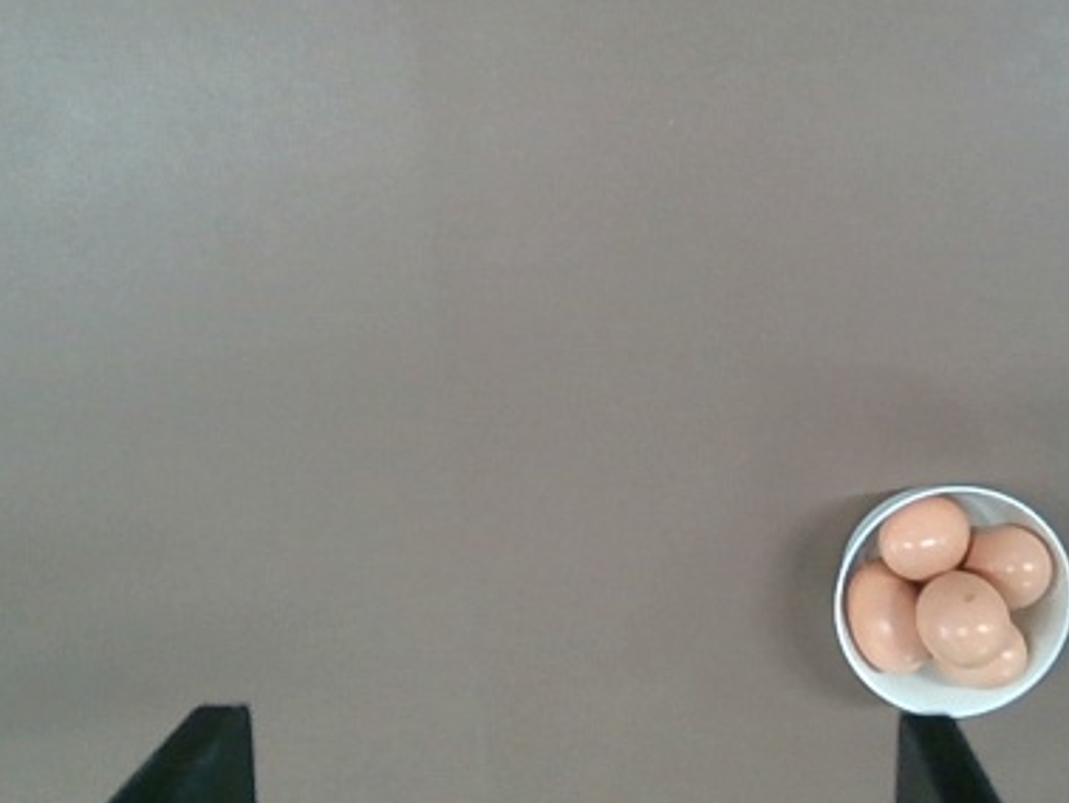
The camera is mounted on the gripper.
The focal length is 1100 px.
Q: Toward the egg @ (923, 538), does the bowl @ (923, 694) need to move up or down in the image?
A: up
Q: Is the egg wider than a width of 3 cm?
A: yes
